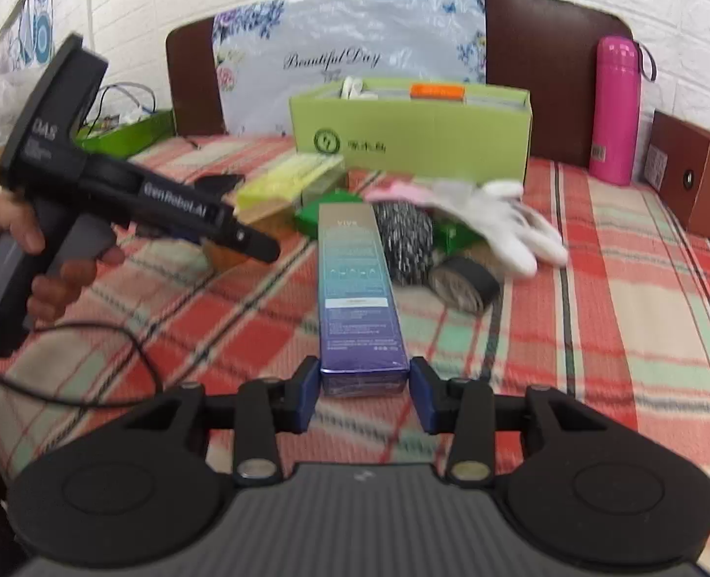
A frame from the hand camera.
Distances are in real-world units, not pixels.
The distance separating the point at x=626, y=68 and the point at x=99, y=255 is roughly 55.0 cm.
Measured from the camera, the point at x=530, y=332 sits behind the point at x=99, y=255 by 3.2 cm.
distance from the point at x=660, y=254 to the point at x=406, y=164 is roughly 29.0 cm
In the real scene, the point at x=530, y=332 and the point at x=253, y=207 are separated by 24.7 cm, point to point.
